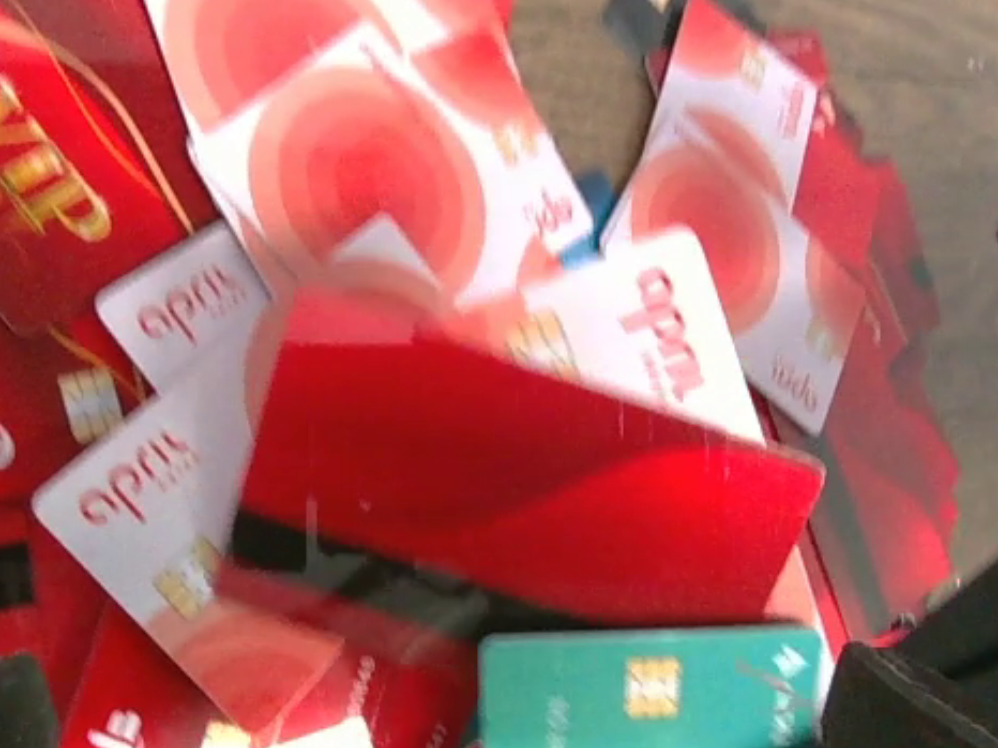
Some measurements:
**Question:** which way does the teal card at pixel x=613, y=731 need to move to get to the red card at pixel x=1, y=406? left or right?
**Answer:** left

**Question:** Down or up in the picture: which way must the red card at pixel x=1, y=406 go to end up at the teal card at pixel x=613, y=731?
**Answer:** down

